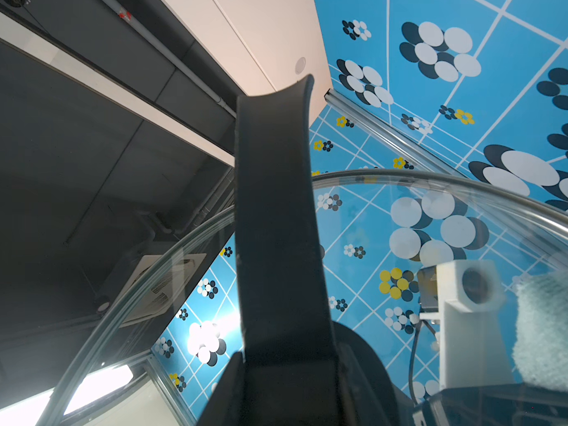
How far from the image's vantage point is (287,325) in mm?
91

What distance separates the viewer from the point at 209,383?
2.971ft

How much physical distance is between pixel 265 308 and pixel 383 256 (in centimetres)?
73.2

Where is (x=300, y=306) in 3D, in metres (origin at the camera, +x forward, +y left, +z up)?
(0.092, -0.006, -0.029)

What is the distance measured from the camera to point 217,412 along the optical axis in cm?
6.8

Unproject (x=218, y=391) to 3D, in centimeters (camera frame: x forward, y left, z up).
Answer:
(7.4, 1.7, -4.4)

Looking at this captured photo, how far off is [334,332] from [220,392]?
38 millimetres

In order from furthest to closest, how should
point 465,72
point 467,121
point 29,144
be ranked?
point 29,144 > point 467,121 > point 465,72

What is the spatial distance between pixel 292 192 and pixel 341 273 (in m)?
0.738

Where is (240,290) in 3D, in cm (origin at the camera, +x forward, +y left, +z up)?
(9.6, 1.5, -2.5)

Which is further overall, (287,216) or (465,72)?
(465,72)

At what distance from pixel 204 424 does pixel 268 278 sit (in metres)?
0.042

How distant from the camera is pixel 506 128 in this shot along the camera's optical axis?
47.0cm

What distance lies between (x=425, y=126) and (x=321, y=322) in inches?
27.36

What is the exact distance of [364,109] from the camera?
2.750 feet

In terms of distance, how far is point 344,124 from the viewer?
34.79 inches

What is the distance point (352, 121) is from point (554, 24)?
1.934 ft

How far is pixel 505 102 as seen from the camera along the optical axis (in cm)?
42.8

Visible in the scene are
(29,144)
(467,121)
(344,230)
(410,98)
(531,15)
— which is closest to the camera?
(531,15)

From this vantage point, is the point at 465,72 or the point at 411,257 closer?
the point at 465,72

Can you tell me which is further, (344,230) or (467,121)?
(344,230)

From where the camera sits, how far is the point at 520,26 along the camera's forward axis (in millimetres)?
320

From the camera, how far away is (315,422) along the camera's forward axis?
7.8 cm
